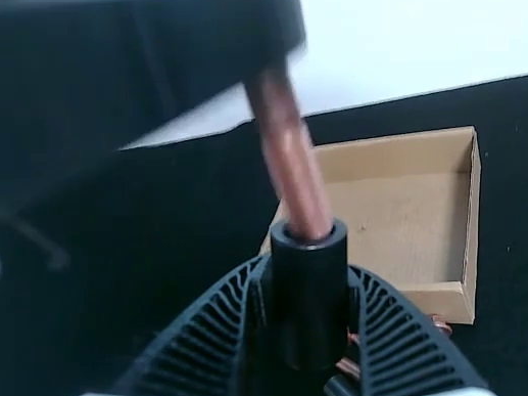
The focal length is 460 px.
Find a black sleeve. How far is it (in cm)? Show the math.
Position in the image: (303, 296)
Opposite edges: (273, 297), (350, 294)
Apparent span = √((350 − 273)² + (297 − 294)²) = 77 px
True span ≈ 2.0 cm
Depth = focal length × true span ÷ apparent span = 460 × 2.0 ÷ 77 = 11.9 cm
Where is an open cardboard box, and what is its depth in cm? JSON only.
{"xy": [406, 199], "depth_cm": 39.2}
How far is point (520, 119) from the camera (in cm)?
41.6
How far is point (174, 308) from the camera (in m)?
0.405
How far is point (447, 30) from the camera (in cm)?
43.8
